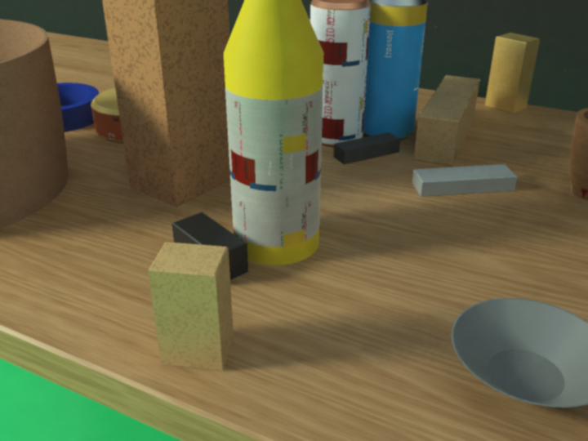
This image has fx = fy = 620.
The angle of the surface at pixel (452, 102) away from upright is 90°.
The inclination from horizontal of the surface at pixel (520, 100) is 90°.
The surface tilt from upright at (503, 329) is 48°.
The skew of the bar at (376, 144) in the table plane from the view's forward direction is 63°.
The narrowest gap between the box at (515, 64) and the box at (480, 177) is 16.9cm.
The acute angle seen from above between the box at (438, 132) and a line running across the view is 68°.
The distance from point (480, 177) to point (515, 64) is 21.1cm.
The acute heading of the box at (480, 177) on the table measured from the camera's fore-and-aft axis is 82°.
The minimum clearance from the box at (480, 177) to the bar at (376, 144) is 6.0cm.
